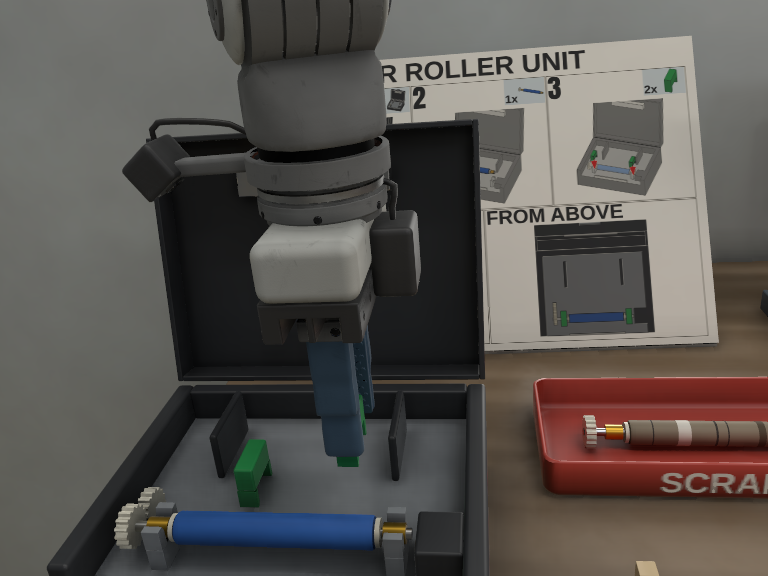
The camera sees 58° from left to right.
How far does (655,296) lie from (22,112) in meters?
0.773

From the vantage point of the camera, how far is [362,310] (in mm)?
310

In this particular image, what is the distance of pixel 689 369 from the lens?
61.2 cm

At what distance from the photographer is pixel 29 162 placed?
888mm

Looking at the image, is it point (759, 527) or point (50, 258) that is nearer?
point (759, 527)

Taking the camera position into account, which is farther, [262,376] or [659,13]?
[659,13]

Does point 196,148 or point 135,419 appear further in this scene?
point 135,419

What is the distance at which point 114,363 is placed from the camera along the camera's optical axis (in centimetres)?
99.9

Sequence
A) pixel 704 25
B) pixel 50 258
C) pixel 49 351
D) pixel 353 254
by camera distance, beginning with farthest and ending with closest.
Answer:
1. pixel 49 351
2. pixel 50 258
3. pixel 704 25
4. pixel 353 254

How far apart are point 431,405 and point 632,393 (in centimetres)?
18.0

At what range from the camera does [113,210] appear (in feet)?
2.955

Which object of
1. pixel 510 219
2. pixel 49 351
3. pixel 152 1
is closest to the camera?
pixel 510 219

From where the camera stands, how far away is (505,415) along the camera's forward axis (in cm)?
57.0

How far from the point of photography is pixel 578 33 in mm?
748

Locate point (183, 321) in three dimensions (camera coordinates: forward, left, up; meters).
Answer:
(0.524, 0.152, -0.025)

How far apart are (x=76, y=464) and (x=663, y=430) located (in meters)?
0.921

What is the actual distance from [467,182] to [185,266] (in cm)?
22.0

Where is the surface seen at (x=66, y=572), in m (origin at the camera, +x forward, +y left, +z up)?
(0.359, 0.165, -0.148)

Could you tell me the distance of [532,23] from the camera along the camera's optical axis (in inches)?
29.50

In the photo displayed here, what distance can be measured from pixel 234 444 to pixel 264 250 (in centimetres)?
21.7

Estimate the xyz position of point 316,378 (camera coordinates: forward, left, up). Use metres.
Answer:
(0.349, 0.034, -0.046)

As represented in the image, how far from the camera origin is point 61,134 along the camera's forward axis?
867mm

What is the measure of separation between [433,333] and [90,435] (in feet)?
2.498
